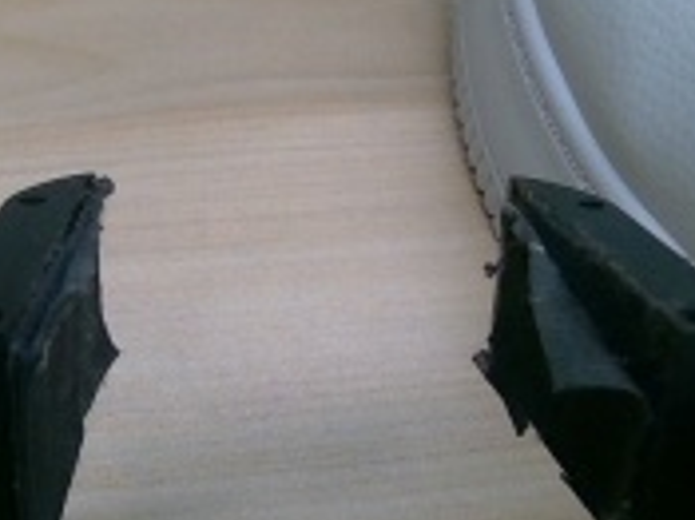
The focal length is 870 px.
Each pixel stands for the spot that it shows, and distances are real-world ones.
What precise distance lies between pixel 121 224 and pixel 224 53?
5.0 cm

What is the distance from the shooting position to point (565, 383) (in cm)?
8.0

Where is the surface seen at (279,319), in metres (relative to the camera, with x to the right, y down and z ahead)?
(-0.012, 0.010, 0.143)

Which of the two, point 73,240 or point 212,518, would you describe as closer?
point 73,240

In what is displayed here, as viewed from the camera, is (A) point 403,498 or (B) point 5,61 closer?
(A) point 403,498

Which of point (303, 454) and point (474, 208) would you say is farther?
point (474, 208)

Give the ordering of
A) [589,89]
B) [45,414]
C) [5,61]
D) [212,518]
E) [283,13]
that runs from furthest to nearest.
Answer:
[283,13] > [5,61] > [589,89] > [212,518] > [45,414]

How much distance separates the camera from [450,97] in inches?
7.22

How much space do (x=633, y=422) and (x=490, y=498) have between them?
58mm

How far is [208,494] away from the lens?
12.3cm

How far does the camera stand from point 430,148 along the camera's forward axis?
17.3 cm

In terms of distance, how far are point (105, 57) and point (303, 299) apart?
0.07 metres

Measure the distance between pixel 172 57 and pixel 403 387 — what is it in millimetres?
84

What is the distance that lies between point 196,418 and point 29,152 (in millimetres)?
61

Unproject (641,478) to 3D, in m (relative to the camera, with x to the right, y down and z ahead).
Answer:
(0.024, 0.018, 0.077)

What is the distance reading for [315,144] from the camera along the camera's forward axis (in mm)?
168

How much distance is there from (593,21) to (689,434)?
0.282 feet

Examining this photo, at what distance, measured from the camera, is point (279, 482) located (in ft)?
0.41

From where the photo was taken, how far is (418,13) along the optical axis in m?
0.20

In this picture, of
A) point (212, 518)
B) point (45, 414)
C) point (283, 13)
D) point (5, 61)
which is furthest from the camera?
point (283, 13)

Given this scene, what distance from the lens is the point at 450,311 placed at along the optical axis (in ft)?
0.49

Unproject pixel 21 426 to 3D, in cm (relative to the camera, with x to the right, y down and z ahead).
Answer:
(-2.7, 1.4, 6.9)

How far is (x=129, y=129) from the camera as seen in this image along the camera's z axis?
0.16m
